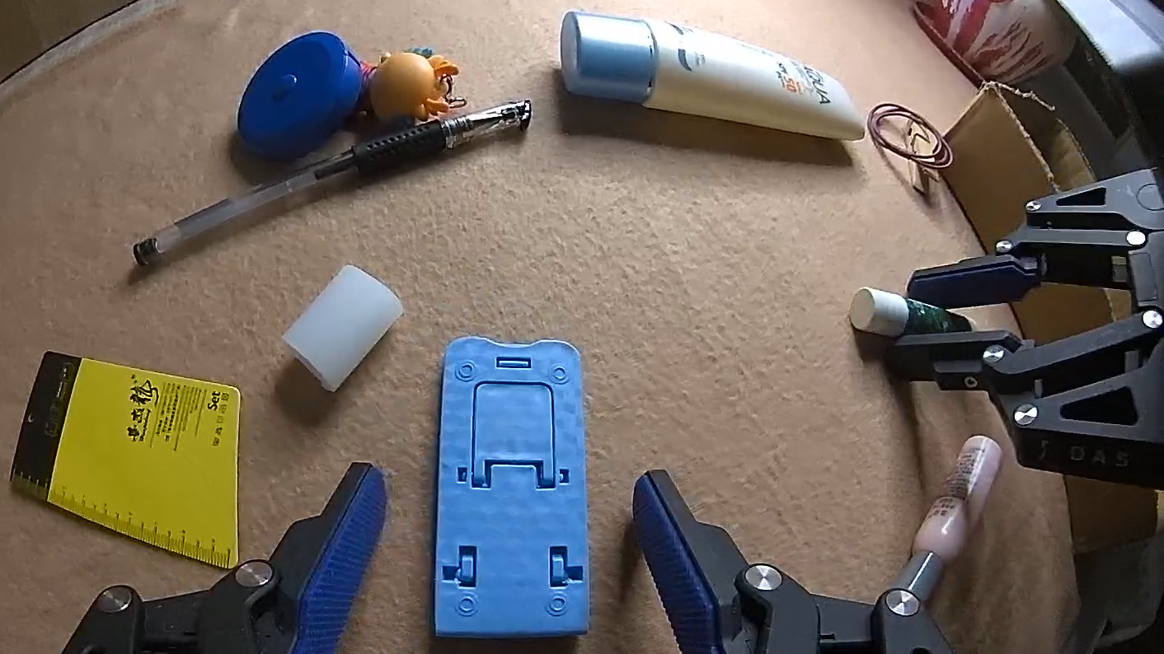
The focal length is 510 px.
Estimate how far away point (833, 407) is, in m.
0.15
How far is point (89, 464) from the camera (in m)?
0.12
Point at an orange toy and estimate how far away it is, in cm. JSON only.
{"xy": [412, 85], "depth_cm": 16.3}
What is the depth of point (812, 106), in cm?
18.0
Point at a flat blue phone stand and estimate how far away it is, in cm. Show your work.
Pixel: (511, 494)
Edge pixels: (435, 486), (586, 489)
Size in pixels = sqrt((586 - 435)^2 + (489 - 486)^2) = 151 px
Real size ≈ 3.9 cm
Distance = focal length * real size / size in pixels = 510 * 3.9 / 151 = 13.2 cm
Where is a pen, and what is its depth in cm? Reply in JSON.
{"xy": [396, 147], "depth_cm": 16.5}
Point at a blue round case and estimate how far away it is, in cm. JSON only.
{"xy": [297, 97], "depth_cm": 15.7}
